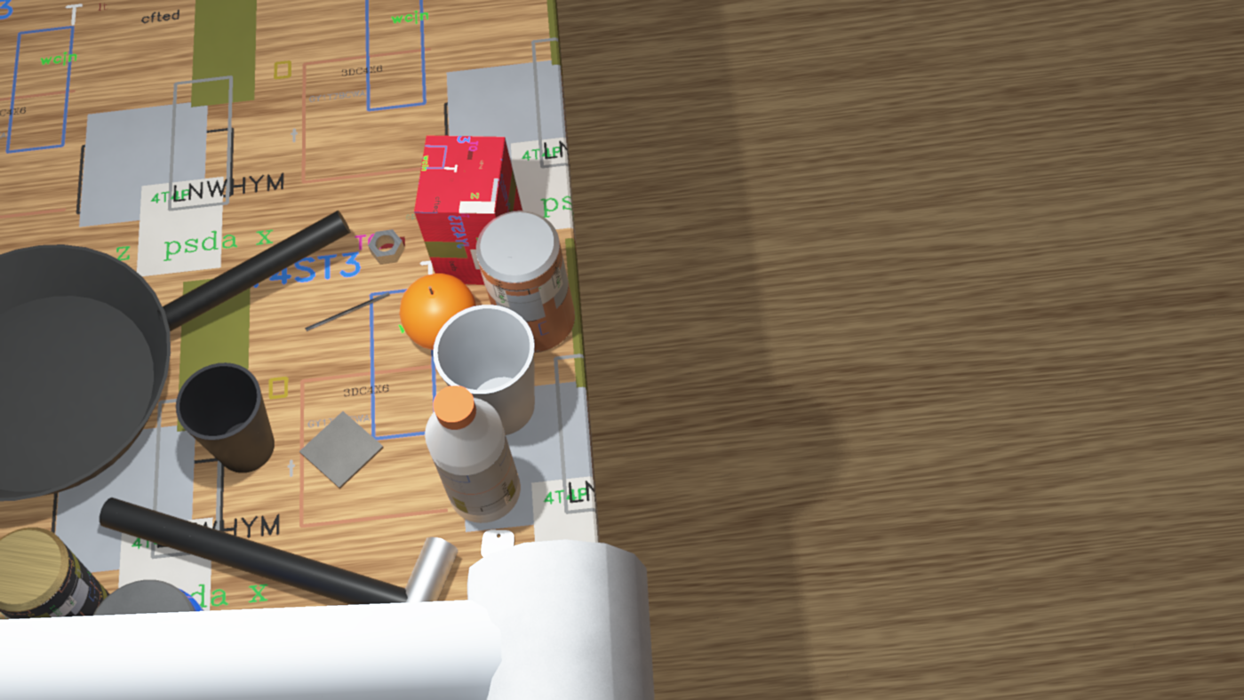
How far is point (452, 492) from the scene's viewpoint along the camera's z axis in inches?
55.85

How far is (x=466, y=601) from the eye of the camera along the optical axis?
102.9cm

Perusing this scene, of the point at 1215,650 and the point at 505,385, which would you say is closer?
the point at 505,385

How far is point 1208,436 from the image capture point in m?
2.213

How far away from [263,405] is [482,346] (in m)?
0.179

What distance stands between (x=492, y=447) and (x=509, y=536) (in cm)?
10.8

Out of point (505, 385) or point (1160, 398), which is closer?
point (505, 385)

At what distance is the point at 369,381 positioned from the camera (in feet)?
5.015

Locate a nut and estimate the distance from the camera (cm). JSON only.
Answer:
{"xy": [385, 239], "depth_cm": 158.8}

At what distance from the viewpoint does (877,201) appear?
2414mm

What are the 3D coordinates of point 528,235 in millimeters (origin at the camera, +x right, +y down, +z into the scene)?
(-73, -89, 1439)

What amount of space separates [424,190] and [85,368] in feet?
1.104

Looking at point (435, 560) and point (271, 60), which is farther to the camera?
point (271, 60)

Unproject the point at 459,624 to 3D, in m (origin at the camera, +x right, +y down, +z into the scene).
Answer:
(-0.089, 0.150, 1.004)

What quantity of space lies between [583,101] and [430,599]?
1.248m

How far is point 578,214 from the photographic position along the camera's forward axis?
8.016 ft

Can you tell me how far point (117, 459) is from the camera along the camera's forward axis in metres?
1.510

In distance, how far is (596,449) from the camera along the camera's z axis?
2274 millimetres
